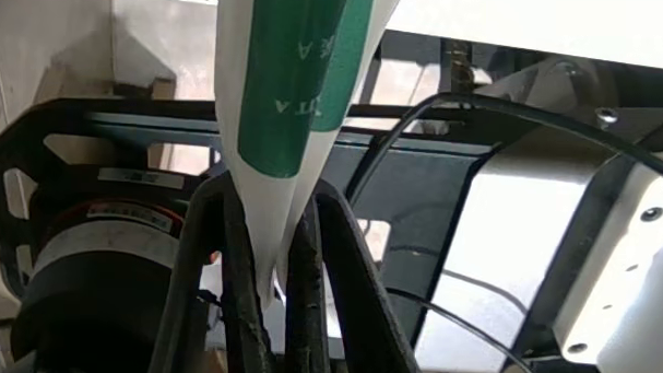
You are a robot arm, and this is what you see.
Which is closest to the camera between the point at [525, 271] and the point at [585, 22]?
The point at [585, 22].
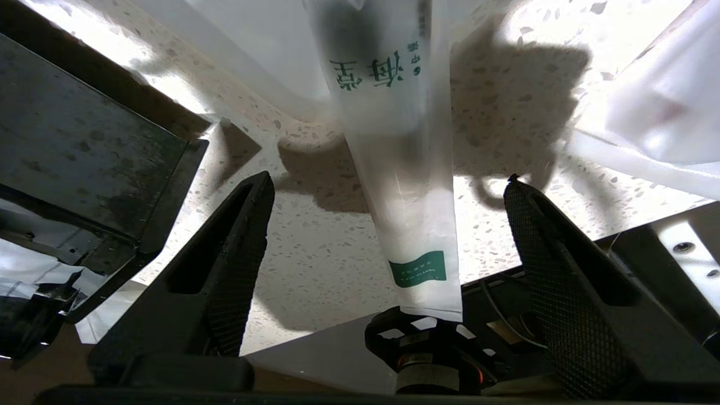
Which is closest to the camera between the green label at [419, 270] and the point at [485, 63]?
The point at [485, 63].
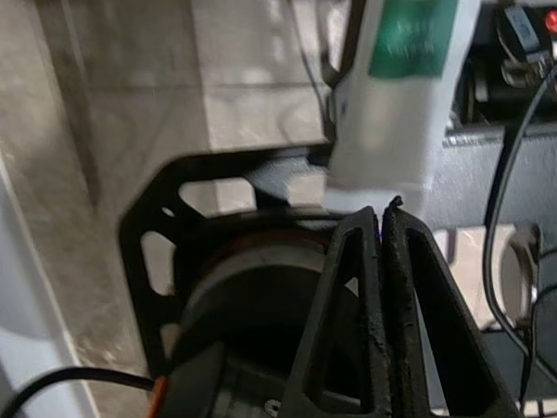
Which is closest to the camera between the point at [270, 222] and the green label at [399, 56]?
The green label at [399, 56].
